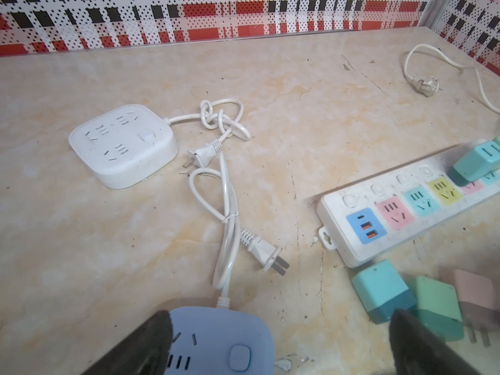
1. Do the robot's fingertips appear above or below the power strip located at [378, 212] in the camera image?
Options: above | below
below
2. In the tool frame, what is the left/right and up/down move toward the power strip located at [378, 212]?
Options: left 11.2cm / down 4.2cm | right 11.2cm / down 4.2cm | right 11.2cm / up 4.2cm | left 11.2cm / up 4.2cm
right 11.2cm / down 4.2cm
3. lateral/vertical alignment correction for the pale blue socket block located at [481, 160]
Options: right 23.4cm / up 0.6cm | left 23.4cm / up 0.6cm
right 23.4cm / up 0.6cm
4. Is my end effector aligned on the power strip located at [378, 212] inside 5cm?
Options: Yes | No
No
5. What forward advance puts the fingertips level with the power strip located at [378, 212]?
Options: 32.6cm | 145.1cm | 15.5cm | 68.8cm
15.5cm
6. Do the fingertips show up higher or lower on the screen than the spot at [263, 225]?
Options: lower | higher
lower
